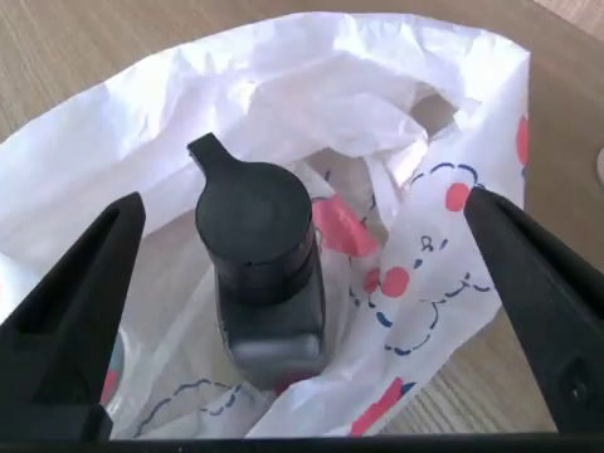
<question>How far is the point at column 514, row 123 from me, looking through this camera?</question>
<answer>It's roughly 19.4 cm from the lens.</answer>
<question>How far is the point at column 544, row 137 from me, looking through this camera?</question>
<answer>It's roughly 30.2 cm from the lens.</answer>
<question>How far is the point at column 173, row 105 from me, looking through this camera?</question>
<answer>It's roughly 22.6 cm from the lens.</answer>
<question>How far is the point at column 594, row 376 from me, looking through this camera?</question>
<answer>It's roughly 7.7 cm from the lens.</answer>
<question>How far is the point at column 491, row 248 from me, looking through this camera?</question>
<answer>It's roughly 11.4 cm from the lens.</answer>
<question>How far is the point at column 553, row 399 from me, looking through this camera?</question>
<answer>It's roughly 9.0 cm from the lens.</answer>
